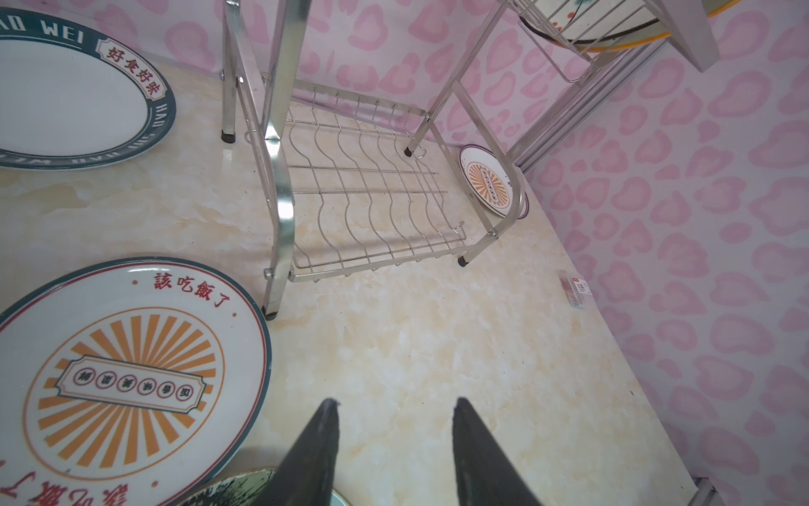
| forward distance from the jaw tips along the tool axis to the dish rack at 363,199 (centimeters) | 36 |
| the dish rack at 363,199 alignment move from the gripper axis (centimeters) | left 4, then down 4 |
